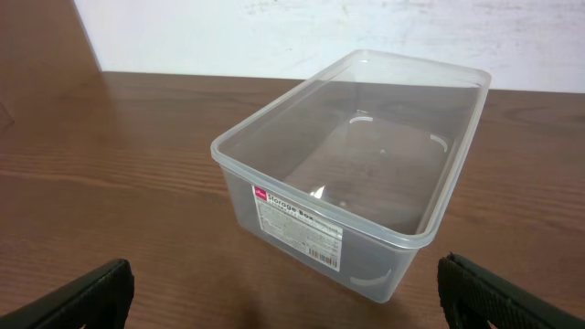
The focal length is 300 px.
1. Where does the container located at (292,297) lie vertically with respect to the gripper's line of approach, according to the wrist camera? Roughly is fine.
On the wrist cam picture, the container located at (292,297) is away from where the fingers aim, vertically, by 14 centimeters down.
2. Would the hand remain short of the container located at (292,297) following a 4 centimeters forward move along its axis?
yes
